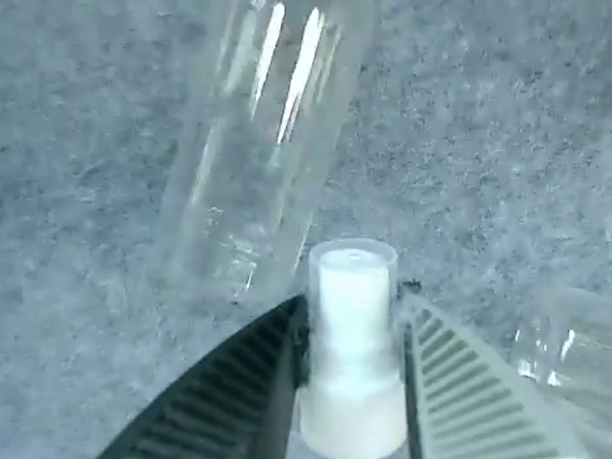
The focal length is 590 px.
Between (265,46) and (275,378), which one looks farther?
(265,46)

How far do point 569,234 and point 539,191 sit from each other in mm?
16

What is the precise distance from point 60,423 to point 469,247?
164 millimetres

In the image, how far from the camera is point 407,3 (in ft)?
0.552

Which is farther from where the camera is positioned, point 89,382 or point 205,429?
point 89,382

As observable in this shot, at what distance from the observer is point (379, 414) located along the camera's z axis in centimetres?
12.4

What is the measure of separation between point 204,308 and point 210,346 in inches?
0.55

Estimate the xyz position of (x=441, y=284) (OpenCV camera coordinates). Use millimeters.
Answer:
(44, 18, 187)

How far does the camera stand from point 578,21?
160 millimetres

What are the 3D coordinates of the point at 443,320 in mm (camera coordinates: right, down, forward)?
(28, 18, 117)

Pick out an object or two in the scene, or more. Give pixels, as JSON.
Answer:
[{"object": "clear bottle", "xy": [262, 121]}]

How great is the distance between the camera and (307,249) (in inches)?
7.59

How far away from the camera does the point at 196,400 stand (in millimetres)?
99

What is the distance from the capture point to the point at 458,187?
0.584 feet

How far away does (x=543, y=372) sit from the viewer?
18.7 cm

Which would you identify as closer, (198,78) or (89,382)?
(198,78)

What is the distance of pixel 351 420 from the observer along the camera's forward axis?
4.87 inches

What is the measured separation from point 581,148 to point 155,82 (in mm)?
131
